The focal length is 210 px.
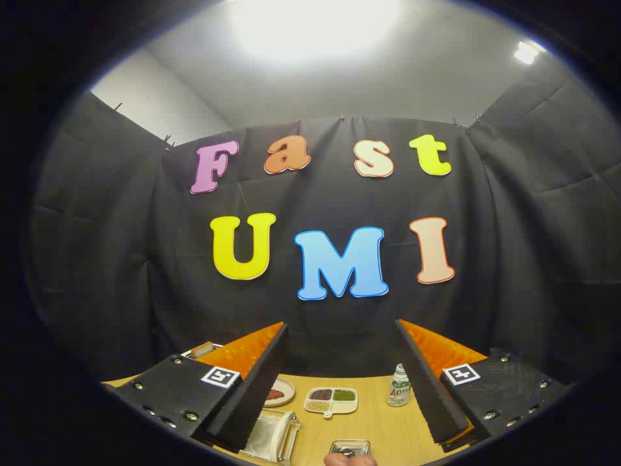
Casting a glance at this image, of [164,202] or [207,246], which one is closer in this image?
[207,246]

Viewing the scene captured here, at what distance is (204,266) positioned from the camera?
2.738 feet

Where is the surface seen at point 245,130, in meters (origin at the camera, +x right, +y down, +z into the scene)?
(-0.367, -0.620, 0.969)

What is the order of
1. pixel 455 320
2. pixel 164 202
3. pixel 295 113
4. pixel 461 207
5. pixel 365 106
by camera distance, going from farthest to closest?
pixel 295 113
pixel 365 106
pixel 164 202
pixel 461 207
pixel 455 320

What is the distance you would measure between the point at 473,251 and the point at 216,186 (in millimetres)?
1161

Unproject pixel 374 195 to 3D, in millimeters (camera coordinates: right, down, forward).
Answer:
(244, -170, 780)

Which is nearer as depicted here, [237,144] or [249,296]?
[249,296]

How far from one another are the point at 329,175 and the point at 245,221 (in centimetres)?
40.4

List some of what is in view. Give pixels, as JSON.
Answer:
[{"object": "rack", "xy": [273, 433]}]

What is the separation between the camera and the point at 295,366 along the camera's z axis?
2.270 ft

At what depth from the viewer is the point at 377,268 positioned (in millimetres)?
719

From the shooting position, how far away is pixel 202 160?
96.1cm

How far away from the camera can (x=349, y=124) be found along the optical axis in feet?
2.905

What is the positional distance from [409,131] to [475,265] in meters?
0.767

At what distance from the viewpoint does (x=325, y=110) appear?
212.9 centimetres

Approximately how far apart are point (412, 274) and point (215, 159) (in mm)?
1094

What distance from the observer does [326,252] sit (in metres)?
0.764

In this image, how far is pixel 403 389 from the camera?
0.320 meters
